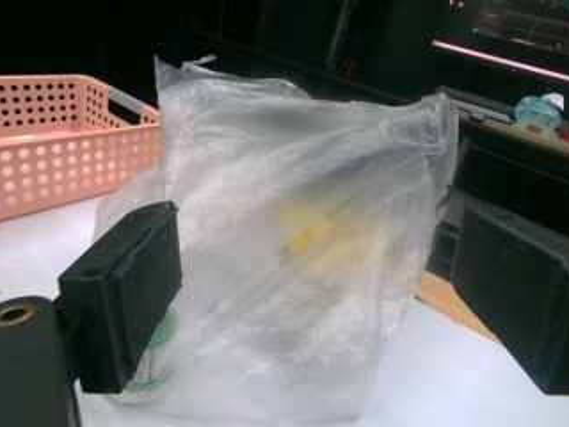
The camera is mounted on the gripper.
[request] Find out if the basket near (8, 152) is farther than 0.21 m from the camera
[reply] Yes
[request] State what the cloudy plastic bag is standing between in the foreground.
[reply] Two black gripper fingers
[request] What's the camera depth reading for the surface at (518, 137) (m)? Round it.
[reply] 0.96 m
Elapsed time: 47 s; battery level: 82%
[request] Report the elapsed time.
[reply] The elapsed time is 47 s.
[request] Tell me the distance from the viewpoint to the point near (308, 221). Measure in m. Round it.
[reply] 0.25 m
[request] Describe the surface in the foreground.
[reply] A white tabletop
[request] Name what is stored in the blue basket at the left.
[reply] The basket is pink, and no contents are visible.
